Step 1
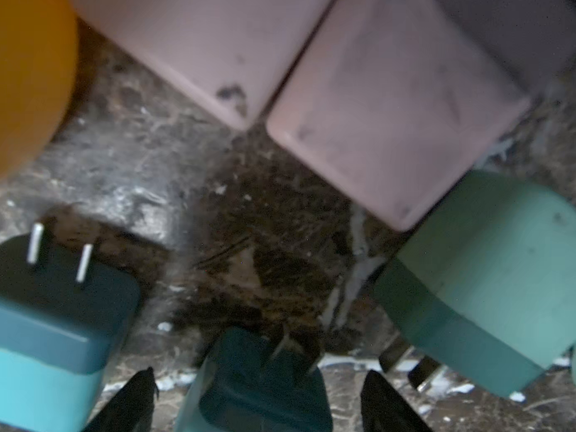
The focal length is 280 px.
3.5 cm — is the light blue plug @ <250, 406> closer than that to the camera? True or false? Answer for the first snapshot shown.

false

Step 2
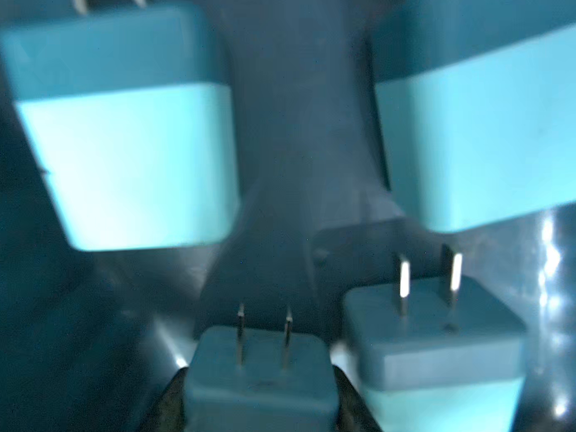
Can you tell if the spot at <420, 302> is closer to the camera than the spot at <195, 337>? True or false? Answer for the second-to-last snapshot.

true

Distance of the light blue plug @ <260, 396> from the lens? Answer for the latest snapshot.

7.0 cm

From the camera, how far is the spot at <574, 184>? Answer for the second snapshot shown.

6.3 cm

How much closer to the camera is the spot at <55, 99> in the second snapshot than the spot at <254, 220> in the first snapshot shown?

3.9 cm

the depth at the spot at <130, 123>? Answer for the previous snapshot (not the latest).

7.3 cm

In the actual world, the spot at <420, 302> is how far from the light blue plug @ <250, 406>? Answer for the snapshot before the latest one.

5.5 cm

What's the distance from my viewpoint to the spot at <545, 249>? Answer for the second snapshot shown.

10.1 cm

